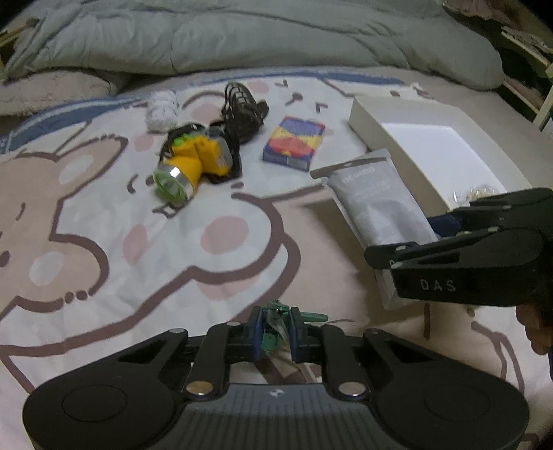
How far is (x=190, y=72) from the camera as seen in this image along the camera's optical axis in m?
0.473

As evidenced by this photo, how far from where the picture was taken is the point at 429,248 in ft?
0.417

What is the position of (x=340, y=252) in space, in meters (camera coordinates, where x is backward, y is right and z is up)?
(-0.236, 0.060, 0.000)

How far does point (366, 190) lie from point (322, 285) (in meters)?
0.088

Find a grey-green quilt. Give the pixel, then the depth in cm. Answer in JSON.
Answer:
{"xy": [242, 35], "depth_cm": 43.1}

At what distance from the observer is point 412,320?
8.06 inches

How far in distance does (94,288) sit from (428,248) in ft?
0.882

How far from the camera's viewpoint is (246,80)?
0.372 m

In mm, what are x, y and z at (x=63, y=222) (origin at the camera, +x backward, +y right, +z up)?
(-234, -259, 37)

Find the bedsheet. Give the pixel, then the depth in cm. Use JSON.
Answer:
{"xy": [121, 242], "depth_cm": 23.0}

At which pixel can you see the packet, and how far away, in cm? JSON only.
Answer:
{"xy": [377, 204], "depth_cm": 19.7}

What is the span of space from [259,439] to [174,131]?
0.319 m

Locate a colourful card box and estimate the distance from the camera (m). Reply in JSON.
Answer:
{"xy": [294, 142], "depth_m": 0.300}

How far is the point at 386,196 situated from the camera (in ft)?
0.645

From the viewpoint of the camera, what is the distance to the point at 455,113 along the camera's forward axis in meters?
0.372

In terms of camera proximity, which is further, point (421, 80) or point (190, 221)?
point (421, 80)

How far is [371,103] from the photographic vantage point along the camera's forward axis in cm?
33.6

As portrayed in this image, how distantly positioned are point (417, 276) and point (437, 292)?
1.4cm

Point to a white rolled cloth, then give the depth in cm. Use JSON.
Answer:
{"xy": [161, 111], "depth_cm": 30.7}

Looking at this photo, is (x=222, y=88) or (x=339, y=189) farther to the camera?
(x=222, y=88)

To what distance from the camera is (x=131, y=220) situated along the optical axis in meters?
0.245

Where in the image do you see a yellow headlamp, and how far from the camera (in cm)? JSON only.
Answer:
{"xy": [194, 159], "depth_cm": 25.3}
